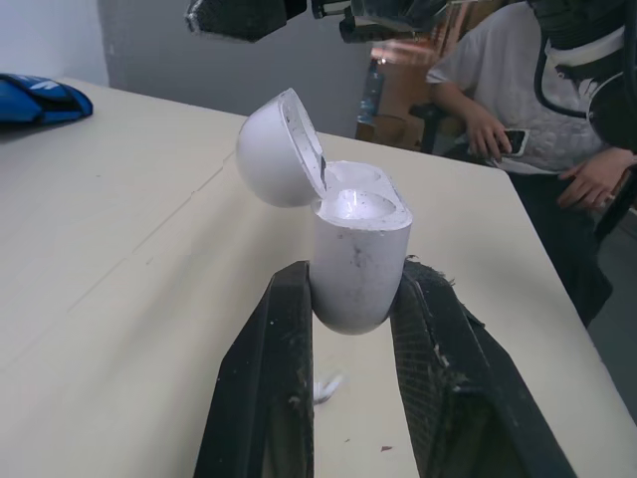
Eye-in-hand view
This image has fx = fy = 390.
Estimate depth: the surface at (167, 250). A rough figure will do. About 0.32 m
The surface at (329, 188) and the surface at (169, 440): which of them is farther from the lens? The surface at (169, 440)
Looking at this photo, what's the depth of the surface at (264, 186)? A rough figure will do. About 0.08 m
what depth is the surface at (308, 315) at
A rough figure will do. About 0.07 m
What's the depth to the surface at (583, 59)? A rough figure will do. About 0.24 m
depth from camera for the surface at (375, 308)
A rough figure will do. About 0.08 m
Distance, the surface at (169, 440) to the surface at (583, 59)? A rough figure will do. About 0.33 m
